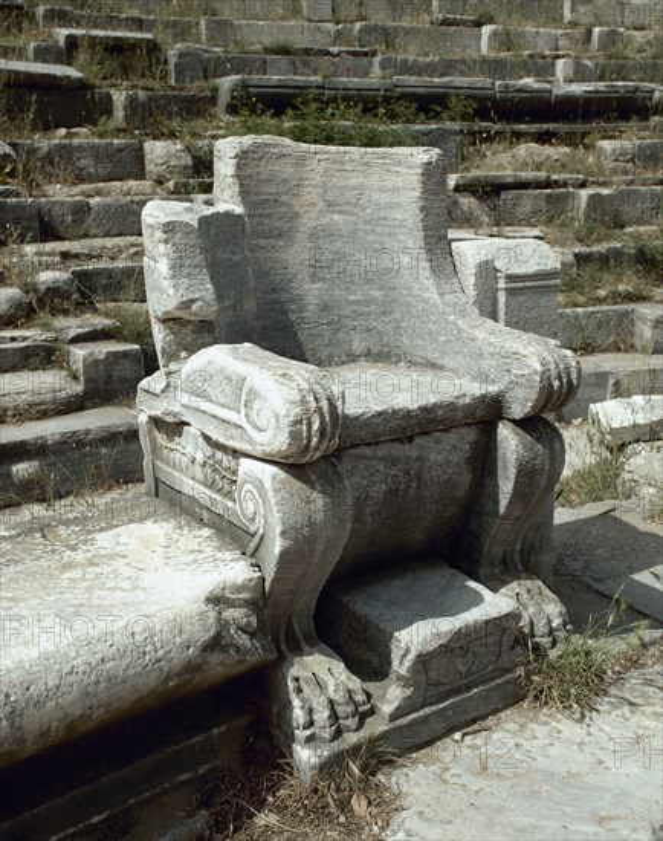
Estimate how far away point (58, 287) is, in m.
5.70
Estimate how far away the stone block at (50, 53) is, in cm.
845.3
